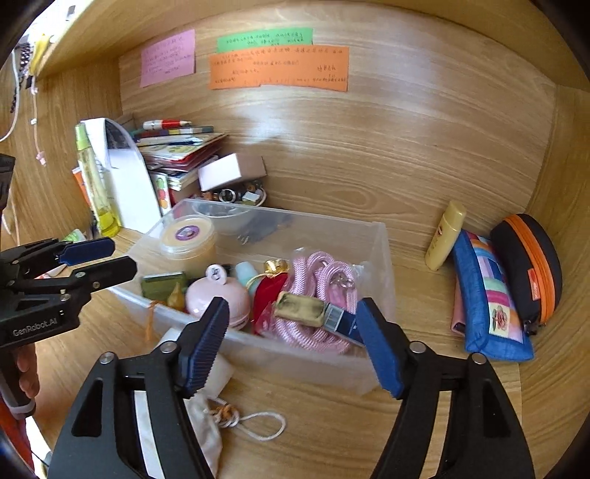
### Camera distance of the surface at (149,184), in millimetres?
261 mm.

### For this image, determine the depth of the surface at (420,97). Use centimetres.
20.2 cm.

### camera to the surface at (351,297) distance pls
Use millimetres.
223 mm.

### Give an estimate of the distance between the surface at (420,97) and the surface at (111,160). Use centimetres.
45.7 cm.

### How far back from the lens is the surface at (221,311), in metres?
0.097 m.

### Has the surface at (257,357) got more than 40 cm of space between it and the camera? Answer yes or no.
No.

